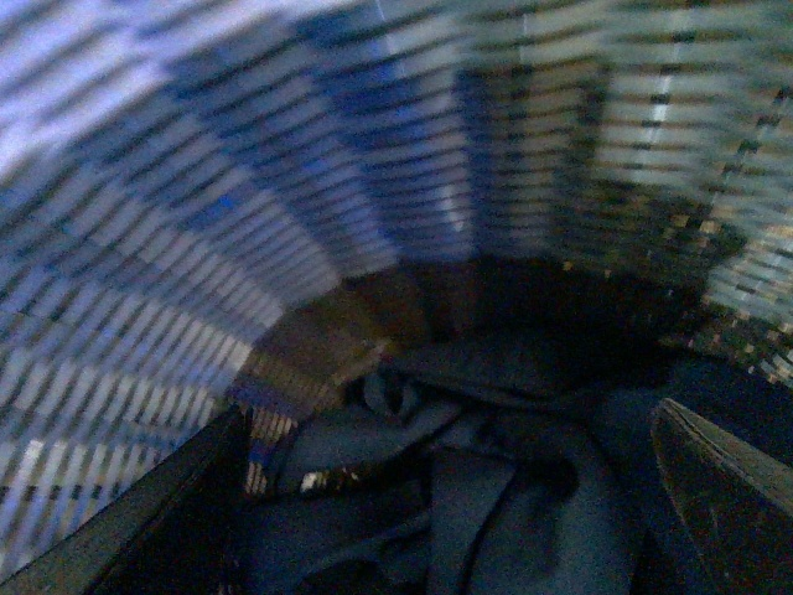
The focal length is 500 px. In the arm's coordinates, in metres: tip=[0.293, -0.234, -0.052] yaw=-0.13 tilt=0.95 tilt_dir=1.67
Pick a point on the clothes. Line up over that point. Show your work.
Clothes: pixel (471, 497)
Going straight down, the gripper lands at: (509, 469)
Offset right in the image ≈ -0.018 m
Offset up in the image ≈ -0.013 m
Image right, in the arm's axes = (cos(yaw), sin(yaw)) = (cos(-0.13), sin(-0.13)) = (0.992, -0.130)
Image up, in the arm's axes = (-sin(yaw), cos(yaw)) = (0.130, 0.992)
Move = offset right × image right + offset up × image up = -0.018 × (0.992, -0.130) + (-0.013) × (0.130, 0.992) = (-0.020, -0.011) m
Target = tip + move = (0.293, -0.234) + (-0.020, -0.011) = (0.273, -0.245) m
Length of the move = √((-0.020)² + (-0.011)²) = 0.023 m
Lined up to begin with (within 0.02 m)? 0.023 ≥ 0.02, so no
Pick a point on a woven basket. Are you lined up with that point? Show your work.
Woven basket: pixel (249, 186)
Going straight down, the gripper lands at: (509, 469)
Offset right in the image ≈ -0.075 m
Offset up in the image ≈ 0.090 m
Image right, in the arm's axes = (cos(yaw), sin(yaw)) = (cos(-0.13), sin(-0.13)) = (0.992, -0.130)
Image up, in the arm's axes = (-sin(yaw), cos(yaw)) = (0.130, 0.992)
Move = offset right × image right + offset up × image up = -0.075 × (0.992, -0.130) + 0.090 × (0.130, 0.992) = (-0.063, 0.099) m
Target = tip + move = (0.293, -0.234) + (-0.063, 0.099) = (0.230, -0.135) m
Length of the move = √((-0.063)² + 0.099²) = 0.117 m
Lined up (within 0.02 m)? 0.117 ≥ 0.02, so no
